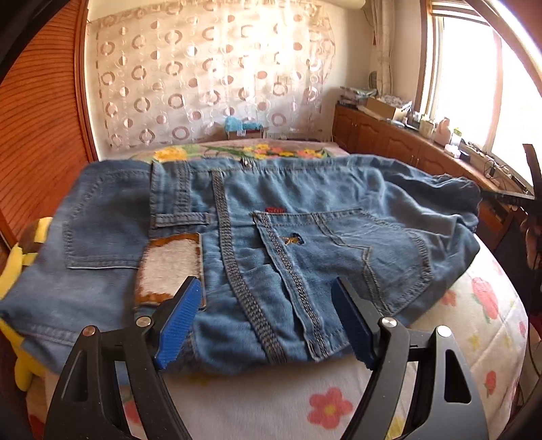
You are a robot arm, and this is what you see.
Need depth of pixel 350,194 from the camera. About 0.259 m.
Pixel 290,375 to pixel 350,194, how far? About 0.223 m.
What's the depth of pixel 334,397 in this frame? About 0.107 m.
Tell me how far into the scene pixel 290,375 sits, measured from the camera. About 0.121 m.
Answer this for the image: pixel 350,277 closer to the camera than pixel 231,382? Nope.
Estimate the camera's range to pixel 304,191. About 0.242 m.
